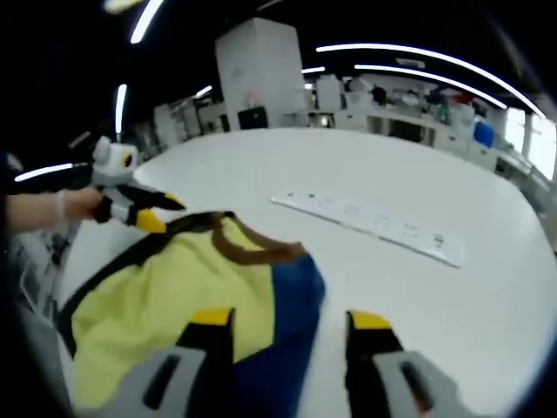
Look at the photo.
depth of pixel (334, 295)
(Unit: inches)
6.1 in or so.
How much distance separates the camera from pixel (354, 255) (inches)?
I'd estimate 7.5 in.
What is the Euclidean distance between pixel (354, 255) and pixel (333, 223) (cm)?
Best guess: 6.0 cm.
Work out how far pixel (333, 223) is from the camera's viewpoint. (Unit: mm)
Its depth is about 237 mm.
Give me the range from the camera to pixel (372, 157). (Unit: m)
About 0.428 m.
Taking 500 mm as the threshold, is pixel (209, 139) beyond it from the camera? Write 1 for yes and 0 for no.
1
